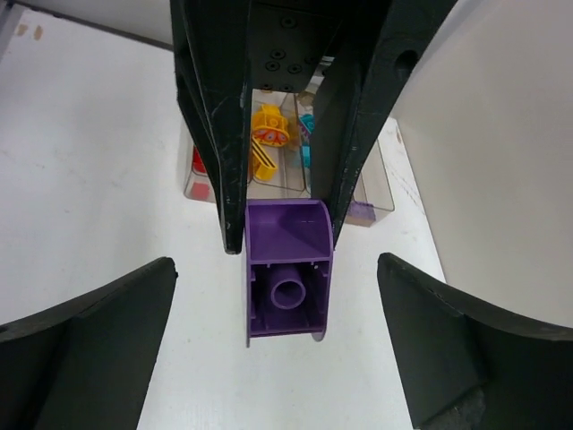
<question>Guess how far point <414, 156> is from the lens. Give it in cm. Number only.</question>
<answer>72.6</answer>
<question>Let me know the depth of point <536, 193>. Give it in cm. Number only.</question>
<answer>49.2</answer>
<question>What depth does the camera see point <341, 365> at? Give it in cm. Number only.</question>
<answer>45.4</answer>
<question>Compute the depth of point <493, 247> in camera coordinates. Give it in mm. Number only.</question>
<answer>539</answer>
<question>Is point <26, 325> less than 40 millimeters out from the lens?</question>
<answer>no</answer>
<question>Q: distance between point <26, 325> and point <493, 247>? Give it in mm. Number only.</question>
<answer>594</answer>
